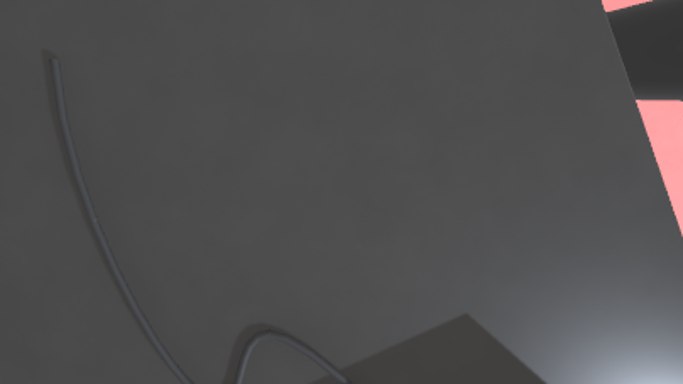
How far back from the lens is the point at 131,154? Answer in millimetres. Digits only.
409
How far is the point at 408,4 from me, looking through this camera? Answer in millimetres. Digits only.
408
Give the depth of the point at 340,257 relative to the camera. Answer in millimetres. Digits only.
434
